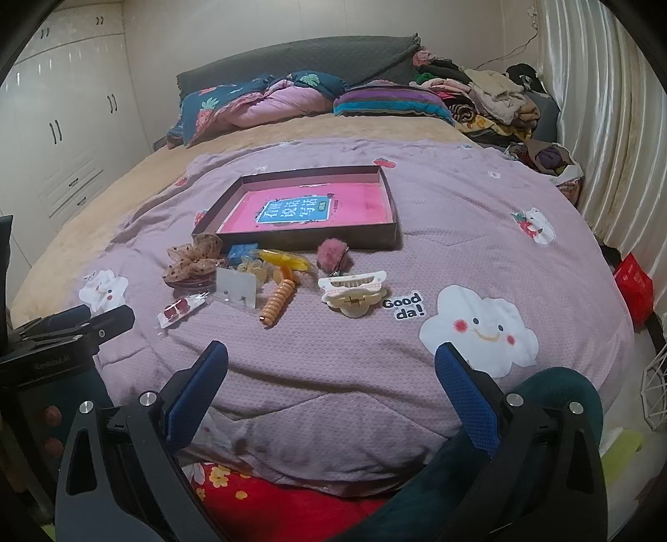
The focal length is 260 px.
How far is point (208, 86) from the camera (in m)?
1.633
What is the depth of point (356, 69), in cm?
157.2
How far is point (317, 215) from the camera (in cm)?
41.6
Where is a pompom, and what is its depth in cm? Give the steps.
Position in the image: (332, 252)
Edge pixels: (316, 260), (348, 252)
Size in pixels = sqrt((348 - 316)^2 + (260 - 252)^2) = 33 px
True size ≈ 4.0 cm
Depth = focal length * true size / size in pixels = 260 * 4.0 / 33 = 31.5 cm
